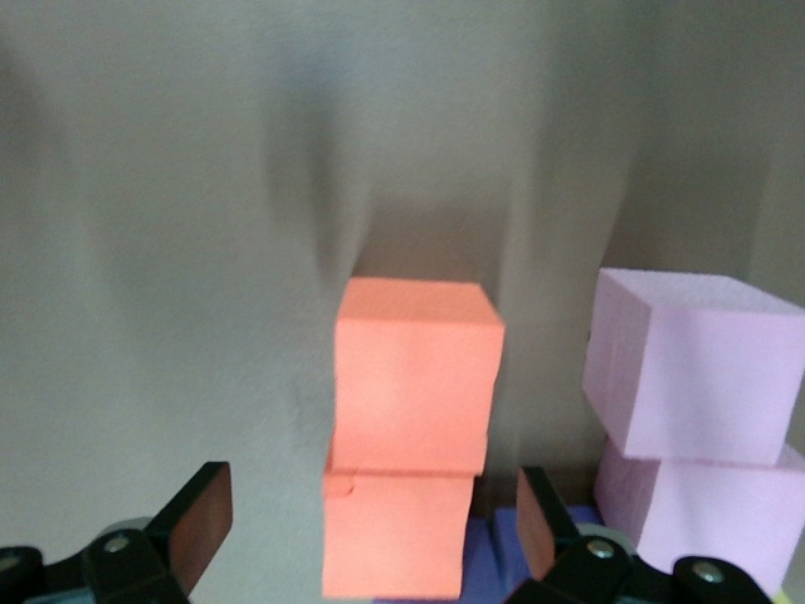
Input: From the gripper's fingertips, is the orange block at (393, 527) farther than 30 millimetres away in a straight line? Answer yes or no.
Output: Yes.
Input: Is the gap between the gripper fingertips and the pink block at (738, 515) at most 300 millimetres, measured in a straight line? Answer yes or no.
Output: Yes.
